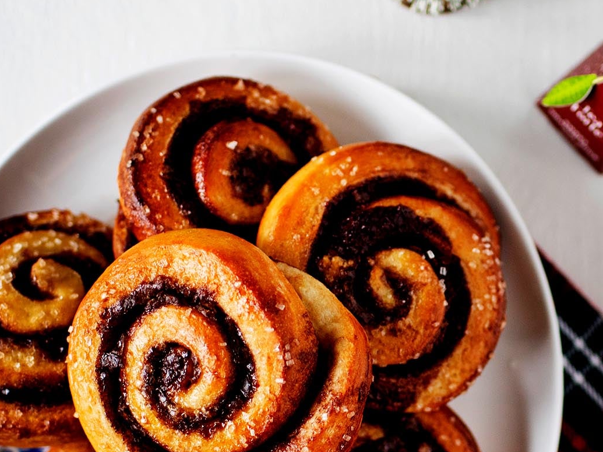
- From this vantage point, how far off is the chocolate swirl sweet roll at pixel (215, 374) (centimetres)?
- 38.0 centimetres
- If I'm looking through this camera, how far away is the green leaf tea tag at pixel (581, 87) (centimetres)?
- 43.9 centimetres
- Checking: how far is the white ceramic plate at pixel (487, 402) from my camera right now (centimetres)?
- 47.2 centimetres
